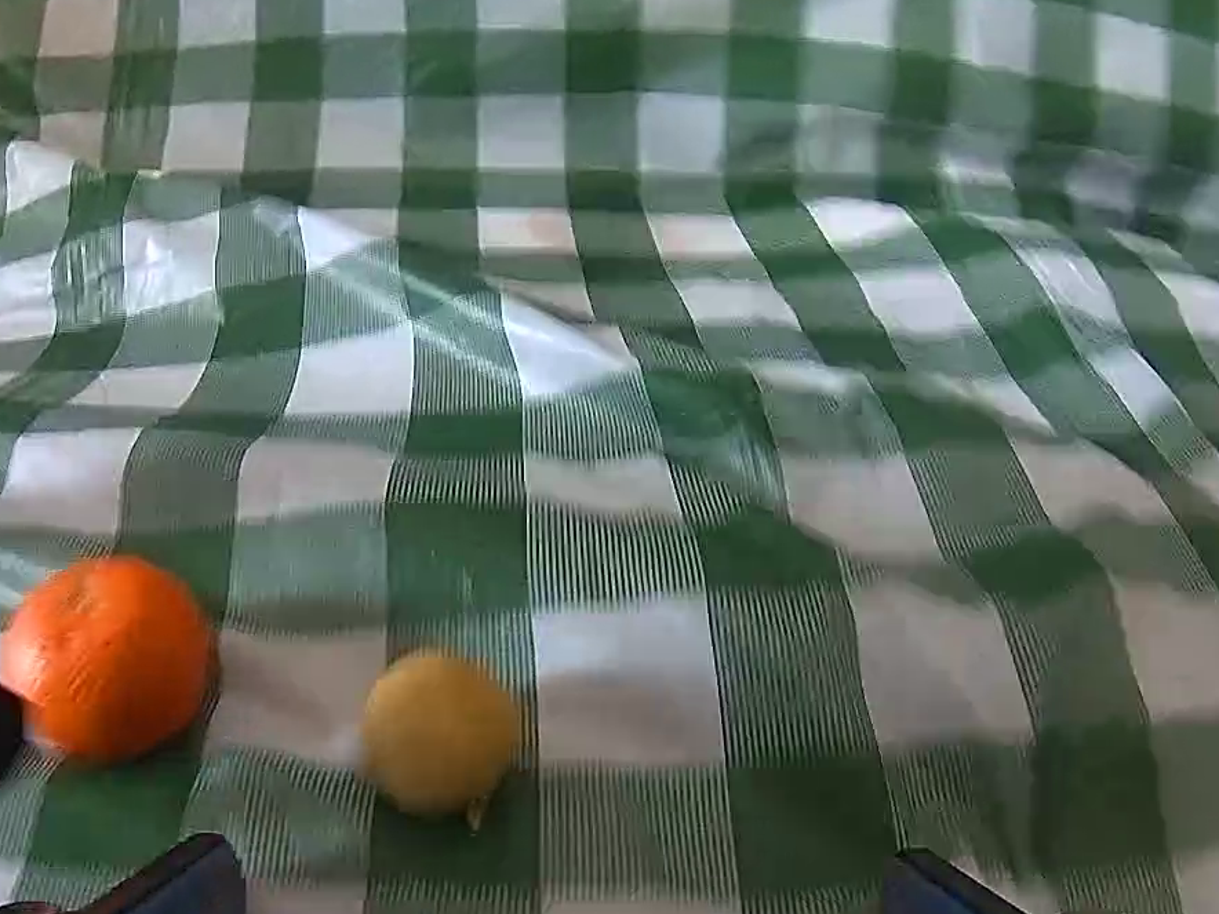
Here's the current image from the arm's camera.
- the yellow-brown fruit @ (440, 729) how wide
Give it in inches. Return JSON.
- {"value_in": 1}
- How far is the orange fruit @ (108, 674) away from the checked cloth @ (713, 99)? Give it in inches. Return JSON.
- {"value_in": 12}
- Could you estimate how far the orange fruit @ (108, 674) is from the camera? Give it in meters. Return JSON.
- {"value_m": 0.15}
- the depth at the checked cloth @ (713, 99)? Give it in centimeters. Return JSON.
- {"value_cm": 35}
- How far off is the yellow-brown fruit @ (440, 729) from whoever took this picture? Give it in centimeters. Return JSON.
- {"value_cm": 16}
